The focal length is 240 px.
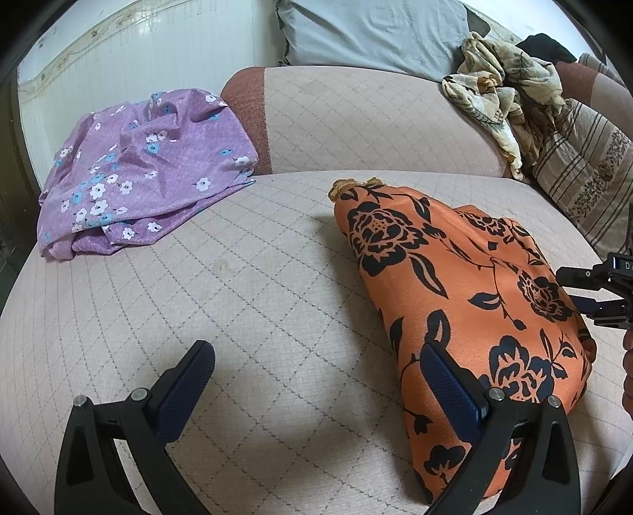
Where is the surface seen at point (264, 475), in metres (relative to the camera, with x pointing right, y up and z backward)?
(-0.032, -0.127, -0.110)

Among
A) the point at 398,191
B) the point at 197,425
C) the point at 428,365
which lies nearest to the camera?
the point at 428,365

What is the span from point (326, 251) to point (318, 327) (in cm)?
9.3

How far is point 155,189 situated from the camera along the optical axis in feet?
0.900

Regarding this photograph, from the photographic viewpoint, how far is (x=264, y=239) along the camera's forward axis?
26.8 centimetres

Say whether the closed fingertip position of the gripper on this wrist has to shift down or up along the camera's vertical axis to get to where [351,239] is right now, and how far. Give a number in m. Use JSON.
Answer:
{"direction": "up", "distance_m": 0.061}

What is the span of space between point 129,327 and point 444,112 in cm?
64.7

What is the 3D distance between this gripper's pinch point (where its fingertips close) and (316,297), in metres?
0.083

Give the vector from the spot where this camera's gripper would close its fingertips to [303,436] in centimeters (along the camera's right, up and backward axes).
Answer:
(-0.8, -7.2, 0.0)

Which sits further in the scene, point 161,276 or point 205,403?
point 161,276

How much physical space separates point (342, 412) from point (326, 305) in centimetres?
9.1

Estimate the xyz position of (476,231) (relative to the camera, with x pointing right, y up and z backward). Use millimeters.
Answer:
(168, 42, -212)

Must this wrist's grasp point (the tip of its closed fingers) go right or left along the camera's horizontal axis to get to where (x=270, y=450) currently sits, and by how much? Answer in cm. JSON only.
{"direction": "left", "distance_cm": 2.9}

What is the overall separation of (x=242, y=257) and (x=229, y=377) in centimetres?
12.8

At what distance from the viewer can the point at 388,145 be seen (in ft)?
1.369

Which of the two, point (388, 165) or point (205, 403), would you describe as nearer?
point (205, 403)

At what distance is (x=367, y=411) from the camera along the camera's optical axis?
14.4 centimetres

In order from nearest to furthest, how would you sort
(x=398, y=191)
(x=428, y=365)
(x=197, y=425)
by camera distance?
(x=428, y=365) → (x=197, y=425) → (x=398, y=191)

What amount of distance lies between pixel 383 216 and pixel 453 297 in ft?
0.280

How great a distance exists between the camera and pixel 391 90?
0.377 m

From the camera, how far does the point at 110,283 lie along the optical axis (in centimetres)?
21.1

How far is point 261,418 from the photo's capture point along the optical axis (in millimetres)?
138

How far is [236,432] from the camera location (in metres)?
0.129

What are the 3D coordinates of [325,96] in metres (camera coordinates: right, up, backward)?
(0.016, 0.320, -0.362)

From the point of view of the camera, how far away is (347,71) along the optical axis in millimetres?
378

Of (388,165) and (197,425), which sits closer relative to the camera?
(197,425)

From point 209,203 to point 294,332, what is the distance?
0.237 metres
